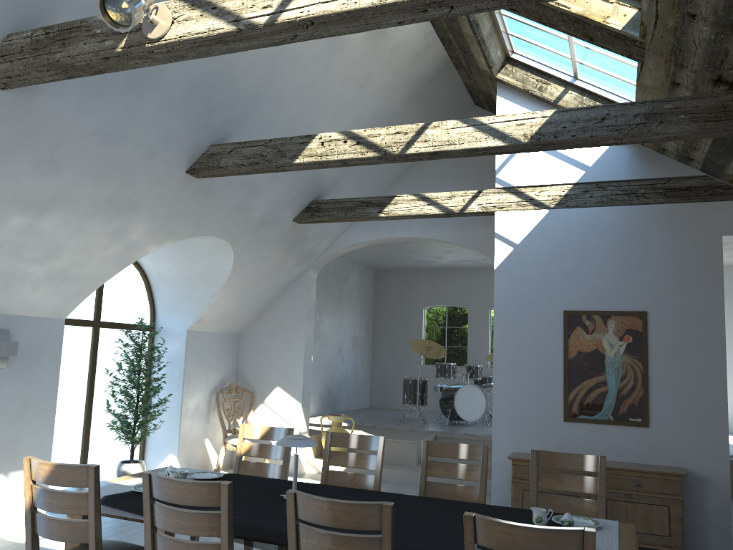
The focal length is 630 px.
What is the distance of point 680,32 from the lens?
12.6 feet

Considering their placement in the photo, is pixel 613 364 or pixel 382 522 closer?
pixel 382 522

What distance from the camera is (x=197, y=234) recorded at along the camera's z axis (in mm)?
6383

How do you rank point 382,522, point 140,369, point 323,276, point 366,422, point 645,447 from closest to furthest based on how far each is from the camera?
point 382,522, point 645,447, point 140,369, point 366,422, point 323,276

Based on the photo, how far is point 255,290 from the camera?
8139 mm

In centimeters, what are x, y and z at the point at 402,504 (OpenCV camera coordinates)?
(21, 130, 361)

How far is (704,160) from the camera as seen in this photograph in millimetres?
5549

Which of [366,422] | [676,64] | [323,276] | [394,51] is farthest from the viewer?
[323,276]

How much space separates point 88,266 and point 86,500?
3.11 m

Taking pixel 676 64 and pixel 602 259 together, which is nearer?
pixel 676 64

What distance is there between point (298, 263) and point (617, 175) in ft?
13.3

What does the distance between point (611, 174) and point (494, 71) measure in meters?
1.57

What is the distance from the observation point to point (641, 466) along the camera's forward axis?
5.53 m

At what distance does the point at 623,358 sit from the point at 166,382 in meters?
5.23

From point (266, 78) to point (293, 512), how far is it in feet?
12.4

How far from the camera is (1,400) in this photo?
543 centimetres

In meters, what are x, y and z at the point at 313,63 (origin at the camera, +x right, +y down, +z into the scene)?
(-0.46, -1.84, 5.51)

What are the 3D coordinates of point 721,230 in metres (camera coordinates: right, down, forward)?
(3.19, -0.40, 5.71)

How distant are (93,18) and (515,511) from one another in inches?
140

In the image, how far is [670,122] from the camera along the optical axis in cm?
414

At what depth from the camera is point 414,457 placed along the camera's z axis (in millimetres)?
8468

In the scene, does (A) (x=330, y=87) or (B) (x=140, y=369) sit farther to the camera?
(B) (x=140, y=369)

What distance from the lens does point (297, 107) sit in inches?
229
